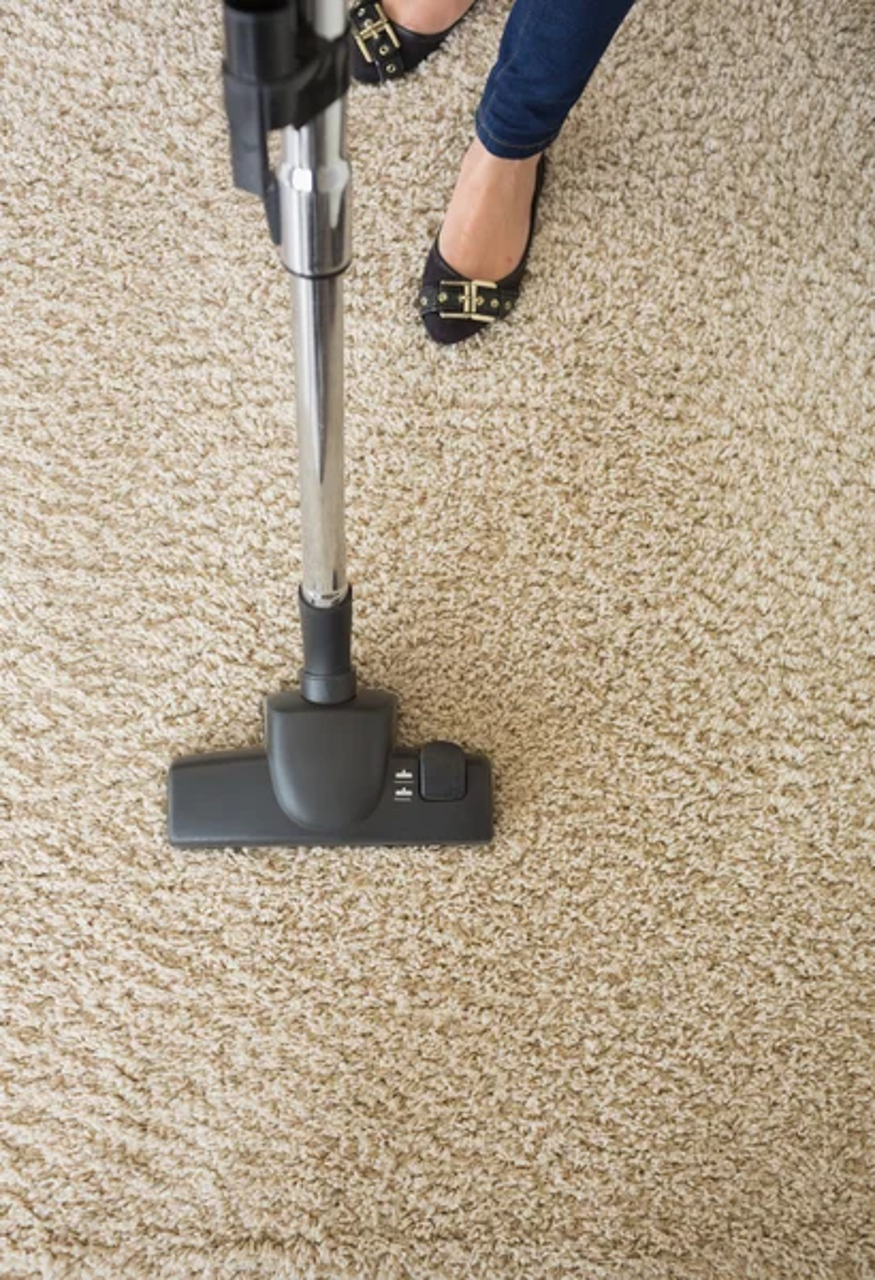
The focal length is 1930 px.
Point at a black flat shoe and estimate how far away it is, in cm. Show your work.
Position in the image: (466, 295)
Endpoints: (430, 336), (545, 156)
Span in pixels = sqrt((545 - 430)**2 + (336 - 156)**2) = 214 px
Real span ~ 18.5 cm
Distance from the camera = focal length * real span / span in pixels = 1930 * 18.5 / 214 = 166.8 cm
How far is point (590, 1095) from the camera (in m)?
1.53
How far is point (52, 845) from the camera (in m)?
1.56
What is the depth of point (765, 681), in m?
1.63
